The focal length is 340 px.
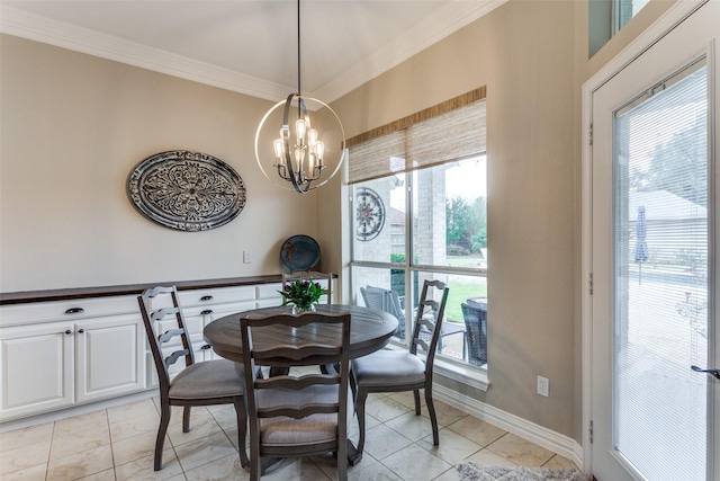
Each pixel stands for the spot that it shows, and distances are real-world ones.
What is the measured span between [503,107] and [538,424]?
2021mm

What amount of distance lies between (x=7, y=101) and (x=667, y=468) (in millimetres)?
4445

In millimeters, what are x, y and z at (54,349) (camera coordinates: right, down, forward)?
(-2167, 774, 2393)

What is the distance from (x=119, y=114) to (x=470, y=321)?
3.46 metres

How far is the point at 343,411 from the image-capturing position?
4.88ft

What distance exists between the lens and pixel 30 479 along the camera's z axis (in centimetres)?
183

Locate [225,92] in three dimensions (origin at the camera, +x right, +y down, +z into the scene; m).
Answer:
(-1.40, -1.53, 3.51)

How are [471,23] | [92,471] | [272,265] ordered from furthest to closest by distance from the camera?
[272,265] → [471,23] → [92,471]

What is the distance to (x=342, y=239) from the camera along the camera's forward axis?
3.71 metres

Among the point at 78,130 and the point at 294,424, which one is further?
the point at 78,130

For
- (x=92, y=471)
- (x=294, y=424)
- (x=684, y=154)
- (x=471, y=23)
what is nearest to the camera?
(x=684, y=154)

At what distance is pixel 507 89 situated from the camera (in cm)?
221

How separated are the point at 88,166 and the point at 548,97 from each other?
3523 millimetres

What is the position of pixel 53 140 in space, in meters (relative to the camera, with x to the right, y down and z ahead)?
(-2.46, -0.80, 2.71)

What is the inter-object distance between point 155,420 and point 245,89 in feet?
10.3

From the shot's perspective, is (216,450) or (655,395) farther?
(216,450)

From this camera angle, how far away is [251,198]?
3672 millimetres

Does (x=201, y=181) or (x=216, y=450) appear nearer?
(x=216, y=450)

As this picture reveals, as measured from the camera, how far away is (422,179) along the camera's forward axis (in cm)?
293

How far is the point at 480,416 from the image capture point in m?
2.39

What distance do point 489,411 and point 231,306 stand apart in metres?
2.31

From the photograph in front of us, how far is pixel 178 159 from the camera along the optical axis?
10.5ft

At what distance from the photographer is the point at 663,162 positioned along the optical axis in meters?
1.30
